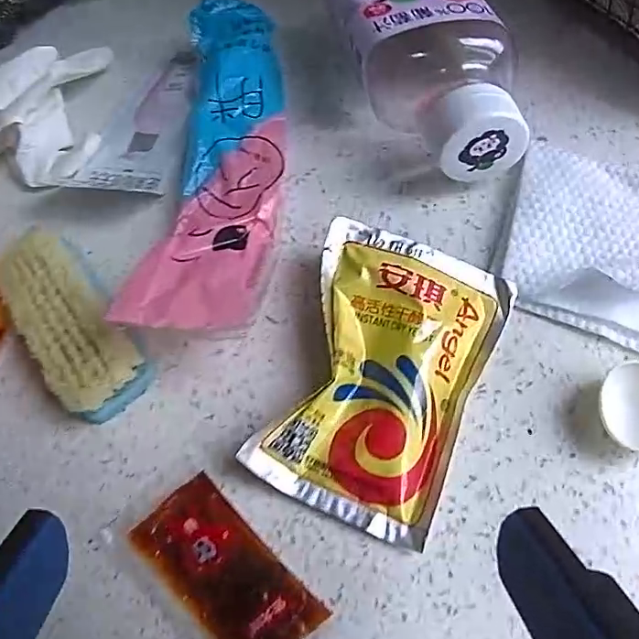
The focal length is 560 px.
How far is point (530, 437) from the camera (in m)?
0.172
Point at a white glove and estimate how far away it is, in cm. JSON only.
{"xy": [4, 119], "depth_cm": 24.8}
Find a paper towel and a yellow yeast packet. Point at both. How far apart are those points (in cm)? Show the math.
Paper towel: at (616, 253), depth ≈ 17.6 cm
Yellow yeast packet: at (383, 389), depth ≈ 17.8 cm
Gap across the image ≈ 10.2 cm
Depth gap = 17.8 − 17.6 = 0.2 cm
Total distance = √(gap across the image² + depth gap²) = √(10.2² + 0.2²) = 10.2 cm
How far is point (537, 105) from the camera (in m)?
0.218
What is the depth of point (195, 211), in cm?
22.0
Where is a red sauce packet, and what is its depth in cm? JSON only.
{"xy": [230, 582], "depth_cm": 17.5}
